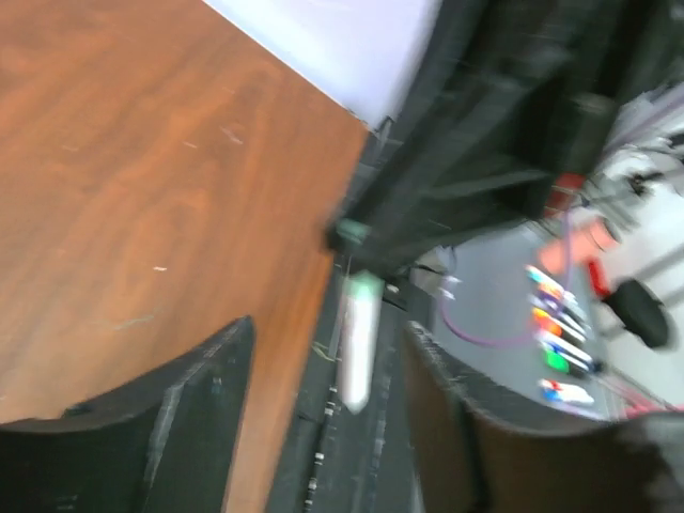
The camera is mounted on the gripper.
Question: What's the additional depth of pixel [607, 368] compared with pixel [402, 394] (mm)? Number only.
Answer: 268

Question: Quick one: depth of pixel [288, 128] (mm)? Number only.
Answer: 585

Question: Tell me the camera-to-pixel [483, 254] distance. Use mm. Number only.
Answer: 721

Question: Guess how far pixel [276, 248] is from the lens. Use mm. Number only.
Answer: 467

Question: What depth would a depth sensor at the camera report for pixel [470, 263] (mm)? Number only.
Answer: 682

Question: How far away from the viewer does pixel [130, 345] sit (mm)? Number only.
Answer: 329

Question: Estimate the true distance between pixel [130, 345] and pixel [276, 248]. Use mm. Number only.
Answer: 185

